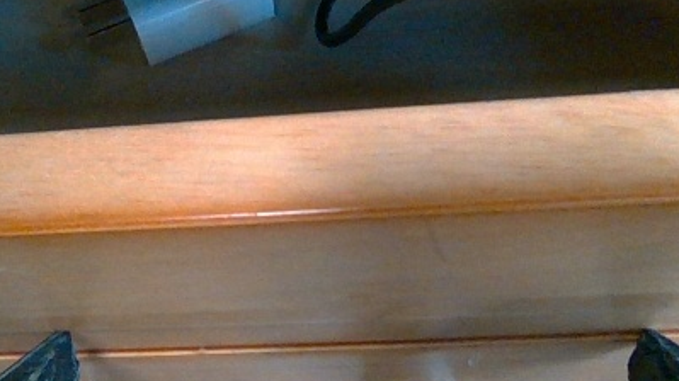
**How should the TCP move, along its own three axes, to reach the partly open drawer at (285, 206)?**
Left 0.8 centimetres, up 3.3 centimetres, back 1.5 centimetres

